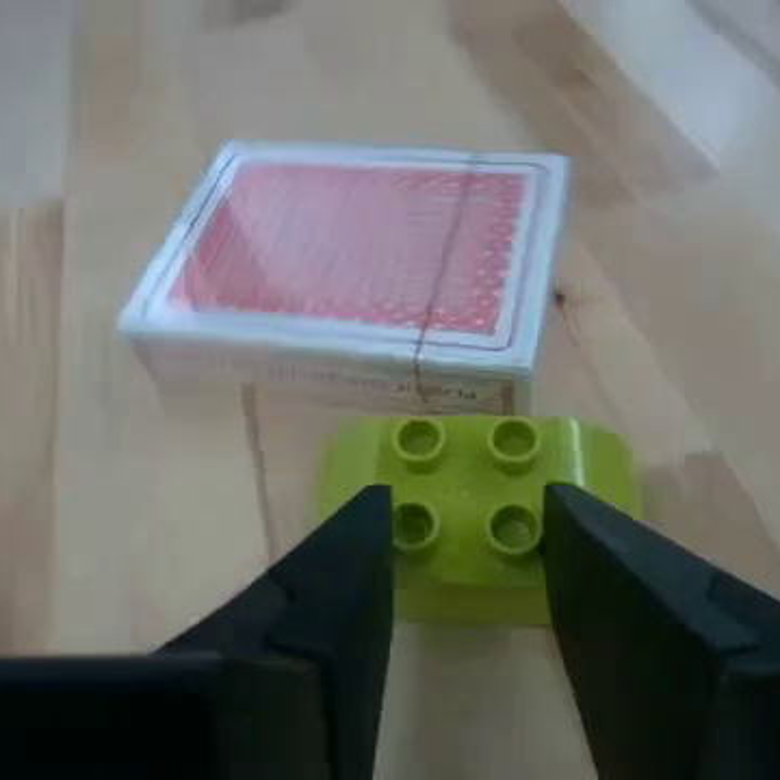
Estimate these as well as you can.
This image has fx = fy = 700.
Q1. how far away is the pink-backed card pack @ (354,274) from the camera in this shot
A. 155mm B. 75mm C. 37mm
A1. A

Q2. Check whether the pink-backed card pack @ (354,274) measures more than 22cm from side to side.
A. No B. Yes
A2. A

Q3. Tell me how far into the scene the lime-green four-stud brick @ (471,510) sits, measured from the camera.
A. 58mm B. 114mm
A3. B

